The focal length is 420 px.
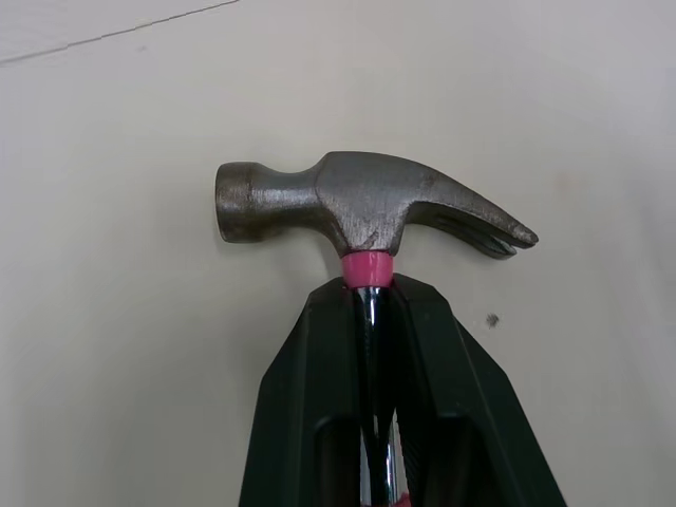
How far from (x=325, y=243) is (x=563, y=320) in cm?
6.2

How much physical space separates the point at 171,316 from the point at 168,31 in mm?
92

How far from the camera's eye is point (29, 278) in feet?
0.359

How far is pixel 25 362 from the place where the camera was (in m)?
0.103

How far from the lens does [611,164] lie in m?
0.109

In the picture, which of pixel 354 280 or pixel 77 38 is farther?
pixel 77 38

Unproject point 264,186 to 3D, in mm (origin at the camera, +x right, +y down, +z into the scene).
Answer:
(-16, -16, 95)

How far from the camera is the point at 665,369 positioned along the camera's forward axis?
9.6cm

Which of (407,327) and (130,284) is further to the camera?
(130,284)

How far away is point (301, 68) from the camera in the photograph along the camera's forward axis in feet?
0.398

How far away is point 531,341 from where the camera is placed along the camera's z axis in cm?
9.9

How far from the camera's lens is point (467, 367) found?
0.064 m

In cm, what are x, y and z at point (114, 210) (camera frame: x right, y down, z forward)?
(-6.1, -1.2, 11.2)

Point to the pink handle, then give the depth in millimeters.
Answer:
(368, 270), 91 millimeters

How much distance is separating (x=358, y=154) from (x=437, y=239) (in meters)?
0.030

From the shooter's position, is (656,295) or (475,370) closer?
(475,370)

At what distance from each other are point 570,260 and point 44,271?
0.139m

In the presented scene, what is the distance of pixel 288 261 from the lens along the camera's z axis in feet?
0.344
